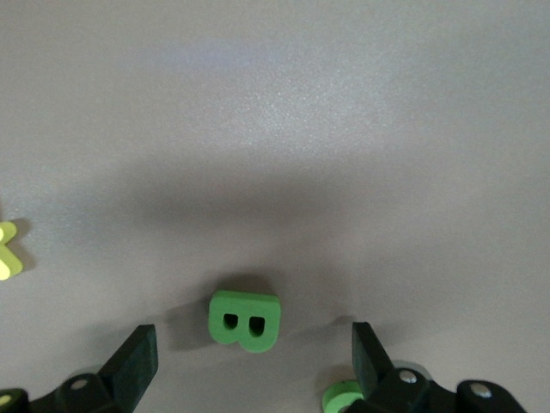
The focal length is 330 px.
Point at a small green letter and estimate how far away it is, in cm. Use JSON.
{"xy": [243, 317], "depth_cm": 14.4}
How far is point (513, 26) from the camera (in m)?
0.134
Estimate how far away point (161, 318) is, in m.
0.152
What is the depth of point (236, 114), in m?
0.138
